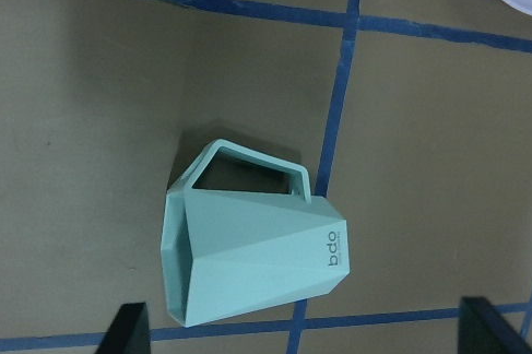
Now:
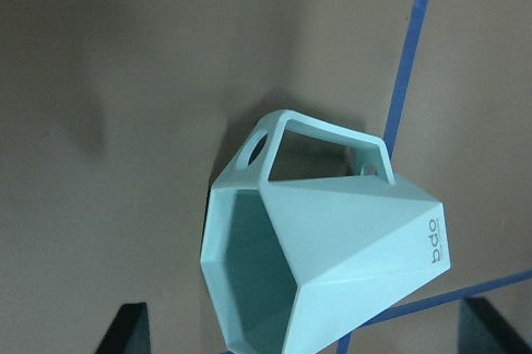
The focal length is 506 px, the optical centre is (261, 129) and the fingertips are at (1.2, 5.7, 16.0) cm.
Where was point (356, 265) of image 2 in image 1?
[249, 253]
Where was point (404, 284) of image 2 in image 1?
[298, 277]
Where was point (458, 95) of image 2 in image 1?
[390, 138]
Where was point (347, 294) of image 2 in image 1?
[243, 275]
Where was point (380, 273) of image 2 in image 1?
[273, 264]
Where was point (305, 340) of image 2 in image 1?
[205, 303]
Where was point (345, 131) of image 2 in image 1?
[271, 159]
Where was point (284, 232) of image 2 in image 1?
[192, 223]
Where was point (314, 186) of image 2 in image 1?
[228, 195]
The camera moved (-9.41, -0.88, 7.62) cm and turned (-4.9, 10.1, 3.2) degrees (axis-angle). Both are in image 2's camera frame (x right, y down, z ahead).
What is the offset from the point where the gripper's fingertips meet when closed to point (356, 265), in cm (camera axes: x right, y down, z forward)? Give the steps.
Same point in image 1: (249, 253)
Lens distortion: small
Corrected for the turn = (249, 253) rotated by (4.9, -10.1, -3.2) degrees = (165, 213)
Parallax in x = 165 - 356 = -191 px
Pixels from centre = 165 - 261 = -96 px
Depth = (focal length * move right - pixels from centre * move ahead) / parallax = (506 * (-9.41) - (-96) * 7.62) / (-191) = (-4761.46 - (-731.52)) / (-191) = -4029.94 / (-191) = 21.1 cm
Right of the camera = (x - centre x) * depth / focal length = (356 - 261) * 21.1 / 506 = 4.0 cm
Down from the camera = (y - centre y) * depth / focal length = (265 - 129) * 21.1 / 506 = 5.7 cm
From the fingertips = (right, down, depth) - fingertips = (4.0, 5.7, 21.1) - (1.2, 5.7, 16.0) = (2.8, 0.0, 5.1) cm
Between the fingers? no
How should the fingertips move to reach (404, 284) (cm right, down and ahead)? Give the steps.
Same point in image 1: (298, 277)
Lens distortion: small
Corrected for the turn = (298, 277) rotated by (4.9, -10.1, -3.2) degrees = (216, 231)
Parallax in x = 216 - 404 = -188 px
Pixels from centre = 216 - 261 = -45 px
Depth = (focal length * move right - pixels from centre * move ahead) / parallax = (506 * (-9.41) - (-45) * 7.62) / (-188) = (-4761.46 - (-342.9)) / (-188) = -4418.56 / (-188) = 23.5 cm
Right of the camera = (x - centre x) * depth / focal length = (404 - 261) * 23.5 / 506 = 6.6 cm
Down from the camera = (y - centre y) * depth / focal length = (284 - 129) * 23.5 / 506 = 7.2 cm
From the fingertips = (right, down, depth) - fingertips = (6.6, 7.2, 23.5) - (1.2, 5.7, 16.0) = (5.4, 1.5, 7.5) cm
Between the fingers? no
